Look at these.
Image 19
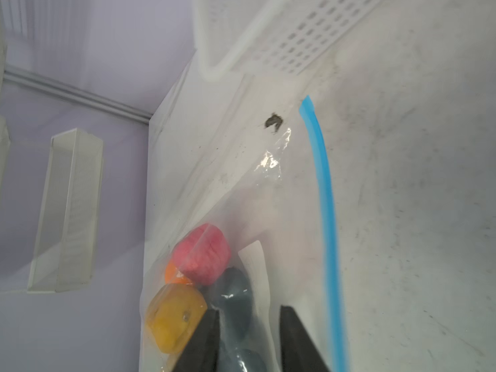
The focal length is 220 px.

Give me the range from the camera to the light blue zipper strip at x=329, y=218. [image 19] About 0.217 m.
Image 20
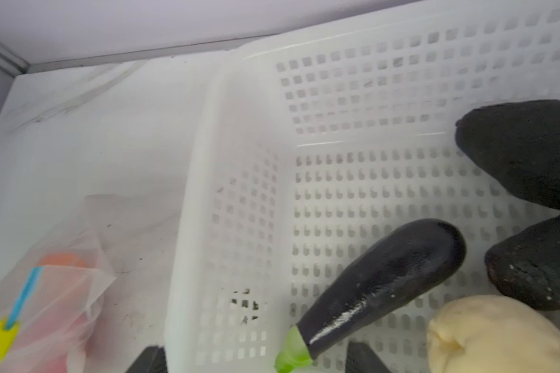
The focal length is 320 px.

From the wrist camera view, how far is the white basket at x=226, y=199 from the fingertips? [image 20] It measures 0.141 m.
